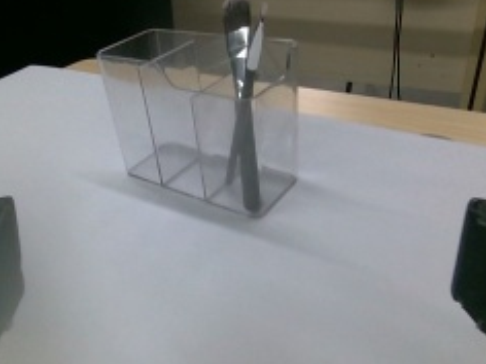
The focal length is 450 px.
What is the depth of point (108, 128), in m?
0.438
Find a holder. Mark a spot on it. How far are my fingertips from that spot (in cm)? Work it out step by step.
Where the fingertips would meet: at (229, 207), depth: about 11.2 cm
Holder: at (209, 142), depth: about 28.1 cm
Forward = object depth - fingertip depth = 28.1 - 11.2 = 16.9 cm
Right of the fingertips: about 0.0 cm
Down from the fingertips: about -3.1 cm
Total distance = sqrt(forward^2 + right^2 + down^2) = sqrt(16.9^2 + 0.0^2 + (-3.1)^2) = 17.2 cm
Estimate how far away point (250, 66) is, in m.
0.288
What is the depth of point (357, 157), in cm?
33.7
